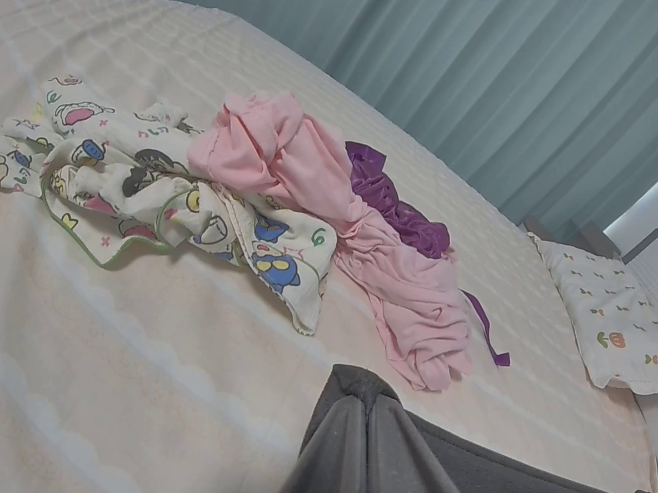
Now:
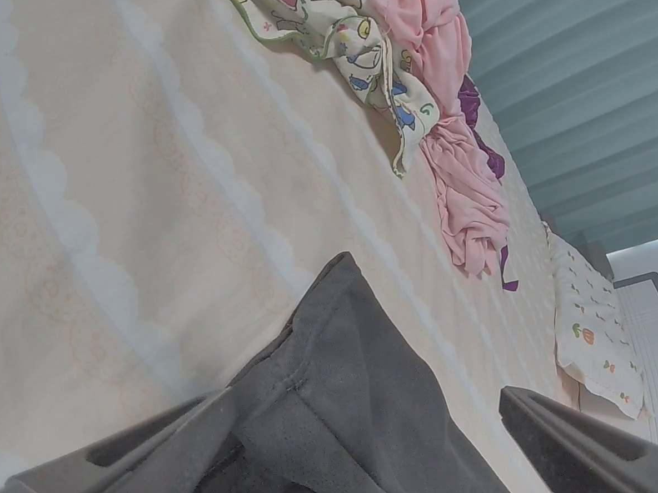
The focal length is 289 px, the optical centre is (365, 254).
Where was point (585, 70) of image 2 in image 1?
[505, 69]
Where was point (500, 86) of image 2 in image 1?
[430, 124]
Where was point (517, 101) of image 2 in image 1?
[452, 131]
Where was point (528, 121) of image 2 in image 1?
[472, 144]
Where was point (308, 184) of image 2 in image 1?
[184, 426]
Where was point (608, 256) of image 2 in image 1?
[606, 232]
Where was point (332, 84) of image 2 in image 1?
[197, 267]
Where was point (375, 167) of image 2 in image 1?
[271, 345]
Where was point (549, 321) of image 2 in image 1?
[570, 345]
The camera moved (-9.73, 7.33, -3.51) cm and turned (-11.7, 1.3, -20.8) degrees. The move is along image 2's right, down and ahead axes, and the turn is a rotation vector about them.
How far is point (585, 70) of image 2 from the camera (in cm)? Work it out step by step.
Same point in image 1: (505, 69)
Lens distortion: too large to triangulate
Estimated depth ≈ 96.1 cm
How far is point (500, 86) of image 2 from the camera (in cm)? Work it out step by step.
Same point in image 1: (430, 124)
Lens distortion: too large to triangulate
Estimated depth ≈ 117.8 cm
